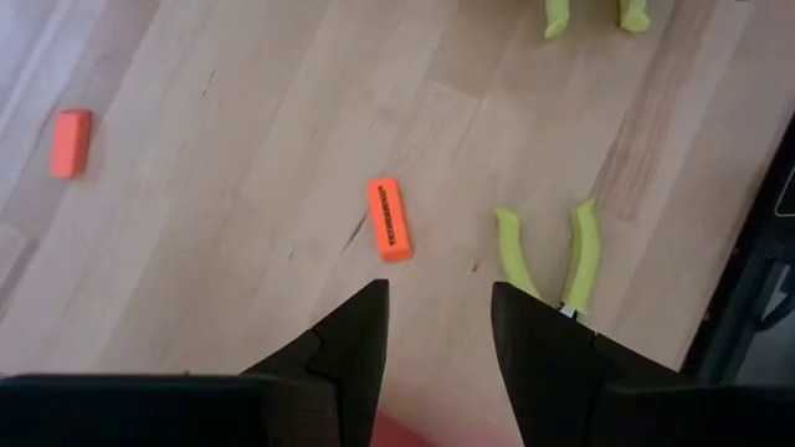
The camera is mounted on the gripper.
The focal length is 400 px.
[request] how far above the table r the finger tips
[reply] 0.175 m
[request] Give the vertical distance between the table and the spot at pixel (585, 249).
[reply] 0.019 m
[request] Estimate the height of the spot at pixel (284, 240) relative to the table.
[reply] 0.000 m
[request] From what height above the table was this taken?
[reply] 0.286 m
